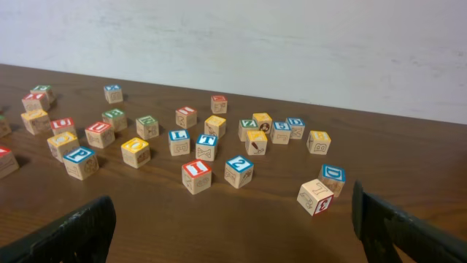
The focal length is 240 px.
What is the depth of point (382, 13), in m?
0.493
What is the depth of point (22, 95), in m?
0.524
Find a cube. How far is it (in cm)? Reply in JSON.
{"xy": [315, 196], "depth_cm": 29.3}
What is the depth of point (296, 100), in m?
0.614
